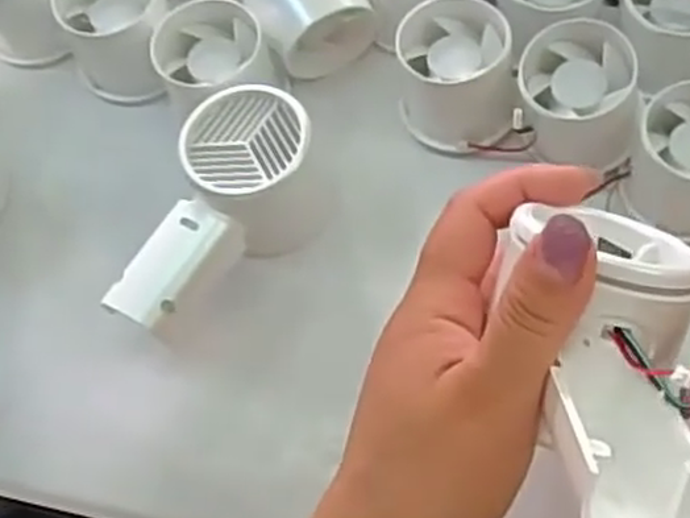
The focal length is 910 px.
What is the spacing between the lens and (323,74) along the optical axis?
1.490 ft

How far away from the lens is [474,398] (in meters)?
0.244

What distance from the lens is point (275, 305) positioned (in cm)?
40.4

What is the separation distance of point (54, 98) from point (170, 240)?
0.135m

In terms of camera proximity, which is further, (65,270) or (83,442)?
(65,270)

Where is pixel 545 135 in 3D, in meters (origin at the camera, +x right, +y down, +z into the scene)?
(0.092, -0.057, 0.405)

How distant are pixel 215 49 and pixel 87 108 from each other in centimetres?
7.3

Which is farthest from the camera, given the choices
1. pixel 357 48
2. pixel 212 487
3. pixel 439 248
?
pixel 357 48

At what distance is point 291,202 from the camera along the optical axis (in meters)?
0.422

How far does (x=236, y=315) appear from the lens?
0.403 meters

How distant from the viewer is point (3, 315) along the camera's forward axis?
0.423m

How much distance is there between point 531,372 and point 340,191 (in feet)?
0.647

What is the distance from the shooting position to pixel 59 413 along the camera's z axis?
397mm

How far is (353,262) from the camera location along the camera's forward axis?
16.15 inches

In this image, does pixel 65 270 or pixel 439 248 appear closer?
pixel 439 248

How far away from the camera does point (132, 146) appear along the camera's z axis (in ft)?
1.439

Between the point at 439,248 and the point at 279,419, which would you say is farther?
the point at 279,419

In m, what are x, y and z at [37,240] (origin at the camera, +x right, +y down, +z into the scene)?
(-0.141, -0.010, 0.437)

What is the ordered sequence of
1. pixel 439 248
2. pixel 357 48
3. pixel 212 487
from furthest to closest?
1. pixel 357 48
2. pixel 212 487
3. pixel 439 248

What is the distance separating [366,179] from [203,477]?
14.7cm

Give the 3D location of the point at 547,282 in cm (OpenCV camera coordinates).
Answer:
(5.3, 0.6, 23.7)

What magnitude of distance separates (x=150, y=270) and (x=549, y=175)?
0.173 m

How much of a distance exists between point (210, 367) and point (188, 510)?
0.188ft
